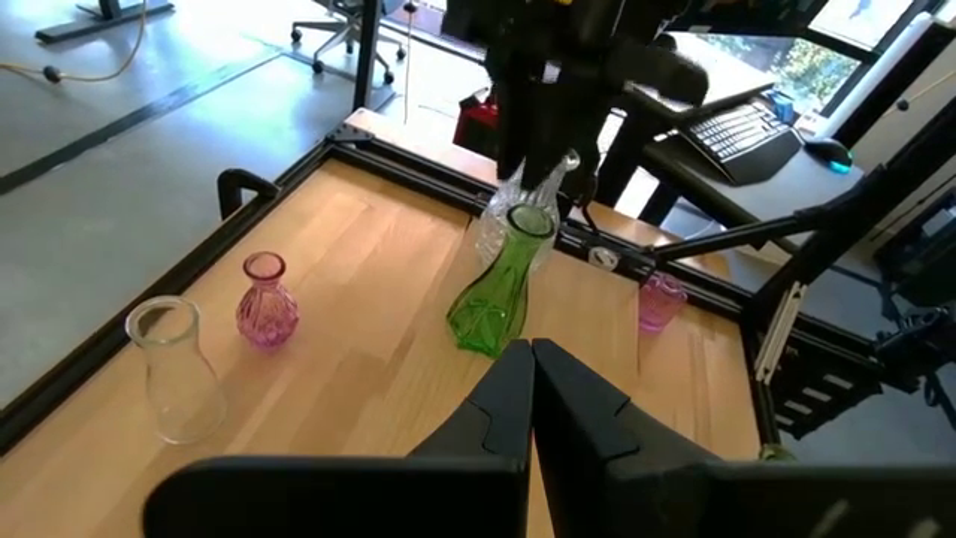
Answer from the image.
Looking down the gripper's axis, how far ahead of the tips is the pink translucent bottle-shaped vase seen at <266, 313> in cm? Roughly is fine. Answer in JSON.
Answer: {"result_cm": 34}
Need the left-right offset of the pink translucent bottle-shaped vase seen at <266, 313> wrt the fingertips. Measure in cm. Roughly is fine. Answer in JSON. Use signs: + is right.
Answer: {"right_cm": -23}
